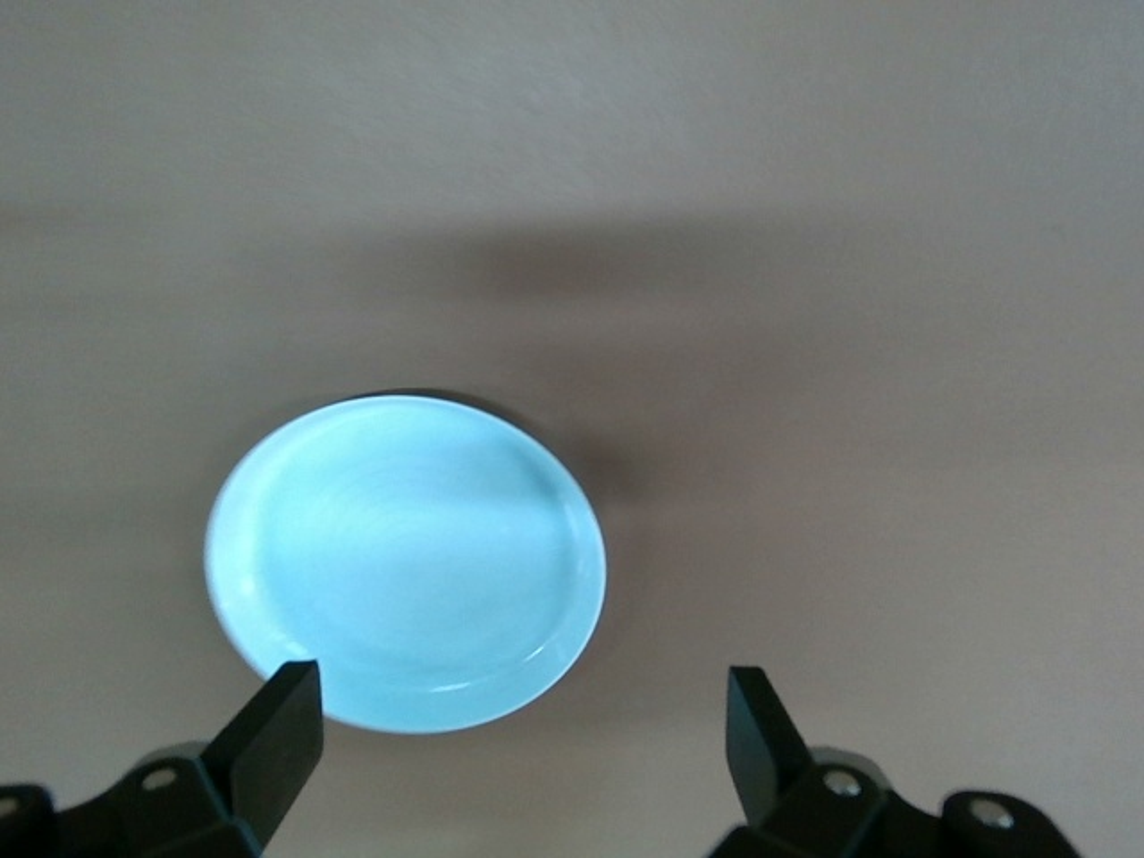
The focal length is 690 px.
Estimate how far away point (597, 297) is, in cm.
30.5
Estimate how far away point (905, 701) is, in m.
0.398
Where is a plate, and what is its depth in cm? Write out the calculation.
Location: (399, 540)
Endpoints: (206, 563), (605, 563)
Span in pixels = 605 - 206 = 399 px
Actual span ≈ 19.0 cm
Distance = focal length × actual span / span in pixels = 690 × 19.0 / 399 = 32.9 cm
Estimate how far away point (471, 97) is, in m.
0.274
